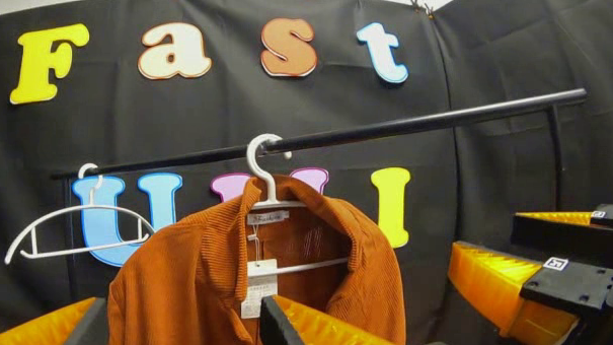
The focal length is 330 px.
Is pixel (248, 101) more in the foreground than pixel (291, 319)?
no
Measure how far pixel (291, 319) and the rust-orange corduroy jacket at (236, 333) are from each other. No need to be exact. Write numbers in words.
ten inches
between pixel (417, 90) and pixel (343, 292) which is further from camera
pixel (417, 90)
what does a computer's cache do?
it keeps frequently used data close at hand so the computer can get to it faster.
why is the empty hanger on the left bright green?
it's not green, it's white
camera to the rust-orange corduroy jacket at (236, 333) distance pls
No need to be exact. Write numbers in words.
thirteen inches
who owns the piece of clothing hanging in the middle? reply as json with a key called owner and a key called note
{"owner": null, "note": "can't tell who owns it from a photo"}
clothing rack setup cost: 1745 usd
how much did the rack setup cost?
1745 usd
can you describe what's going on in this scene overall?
a rust-orange corduroy jacket hangs on a white hanger from a dark rail, with an empty hanger to its left. behind it is a black backdrop decorated with big colorful letters, the top row spelling "fast". orange and black gripper fingers poke in along the bottom and right edges.
